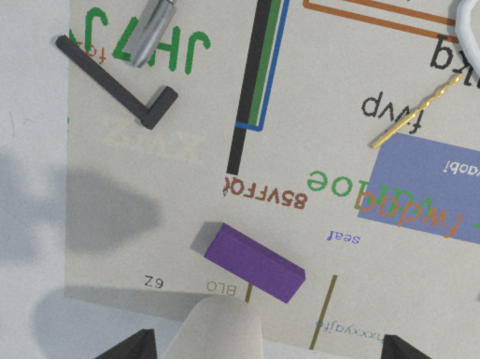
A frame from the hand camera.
### In the end effector's frame, what displacement reaches the hex key @ (117,88)?
1. left 8.6 cm / down 7.7 cm / forward 11.9 cm 2. right 8.6 cm / down 7.7 cm / forward 11.9 cm 3. right 8.6 cm / up 7.7 cm / forward 11.9 cm 4. left 8.6 cm / up 7.7 cm / forward 11.9 cm
4

### Say how far the tool tip is from the block @ (255,263).
1. 11.2 cm 2. 6.9 cm
1

### what depth is the drill bit at
1. 20.7 cm 2. 29.7 cm
1

### From fingertips to the plug @ (153,31), what's the distance?
1. 16.8 cm 2. 25.5 cm
1

